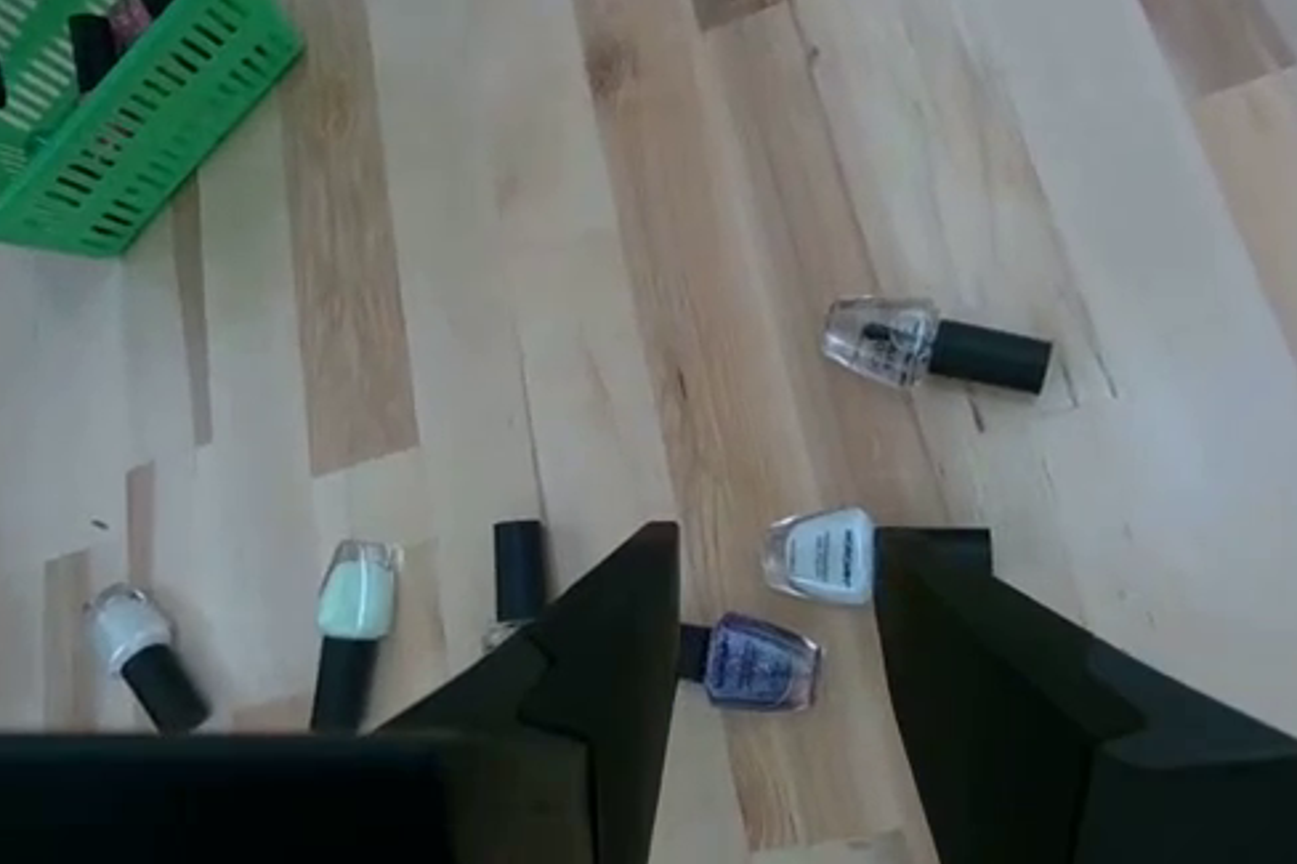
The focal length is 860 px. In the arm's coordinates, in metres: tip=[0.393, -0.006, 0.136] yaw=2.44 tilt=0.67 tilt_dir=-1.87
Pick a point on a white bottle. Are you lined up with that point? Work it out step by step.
White bottle: pixel (817, 551)
Going straight down, the gripper lands at: (887, 599)
Offset right in the image ≈ -0.017 m
Offset up in the image ≈ 0.013 m
Image right, in the arm's axes = (cos(yaw), sin(yaw)) = (cos(2.44), sin(2.44)) = (-0.764, 0.645)
Image up, in the arm's axes = (-sin(yaw), cos(yaw)) = (-0.645, -0.764)
Move = offset right · image right + offset up · image up = -0.017 · (-0.764, 0.645) + 0.013 · (-0.645, -0.764) = (0.005, -0.021) m
New position = tip + move = (0.393, -0.006) + (0.005, -0.021) = (0.398, -0.027) m
Length of the move = √(0.005² + (-0.021)²) = 0.022 m
Lined up (within 0.02 m)? 0.022 ≥ 0.02, so no
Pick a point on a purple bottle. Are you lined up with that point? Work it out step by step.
Purple bottle: pixel (761, 663)
Going straight down, the gripper lands at: (887, 599)
Offset right in the image ≈ -0.034 m
Offset up in the image ≈ -0.017 m
Image right, in the arm's axes = (cos(yaw), sin(yaw)) = (cos(2.44), sin(2.44)) = (-0.764, 0.645)
Image up, in the arm's axes = (-sin(yaw), cos(yaw)) = (-0.645, -0.764)
Move = offset right · image right + offset up · image up = -0.034 · (-0.764, 0.645) + (-0.017) · (-0.645, -0.764) = (0.037, -0.009) m
New position = tip + move = (0.393, -0.006) + (0.037, -0.009) = (0.430, -0.015) m
Length of the move = √(0.037² + (-0.009)²) = 0.038 m
Lined up (within 0.02 m)? 0.038 ≥ 0.02, so no
